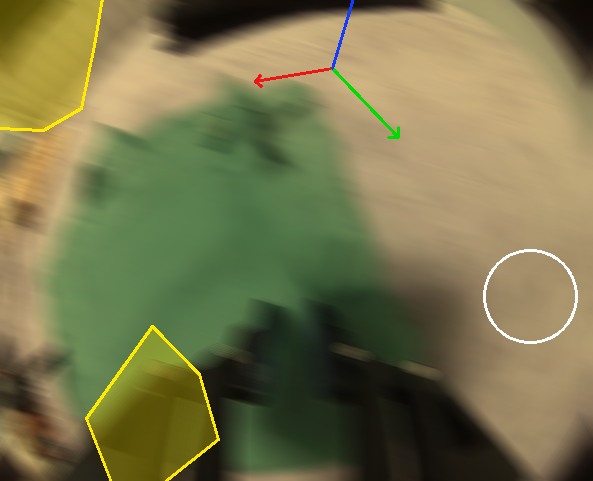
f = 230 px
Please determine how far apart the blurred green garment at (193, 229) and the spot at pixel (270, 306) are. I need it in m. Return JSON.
{"answer_m": 0.079}
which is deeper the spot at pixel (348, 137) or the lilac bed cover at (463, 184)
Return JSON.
{"answer": "spot at pixel (348, 137)"}
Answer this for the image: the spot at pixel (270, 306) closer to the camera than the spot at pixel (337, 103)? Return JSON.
{"answer": true}
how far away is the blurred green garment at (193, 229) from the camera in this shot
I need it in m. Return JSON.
{"answer_m": 0.148}
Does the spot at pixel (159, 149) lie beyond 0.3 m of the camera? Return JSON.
{"answer": false}
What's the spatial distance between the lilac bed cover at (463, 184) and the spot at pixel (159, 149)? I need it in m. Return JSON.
{"answer_m": 0.253}
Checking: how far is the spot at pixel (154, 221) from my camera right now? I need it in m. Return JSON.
{"answer_m": 0.160}
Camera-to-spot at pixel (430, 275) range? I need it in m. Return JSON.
{"answer_m": 0.111}
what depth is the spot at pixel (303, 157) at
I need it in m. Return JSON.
{"answer_m": 0.139}
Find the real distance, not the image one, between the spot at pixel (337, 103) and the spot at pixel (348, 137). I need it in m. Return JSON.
{"answer_m": 0.036}
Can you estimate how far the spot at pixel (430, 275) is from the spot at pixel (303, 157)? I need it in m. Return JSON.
{"answer_m": 0.106}
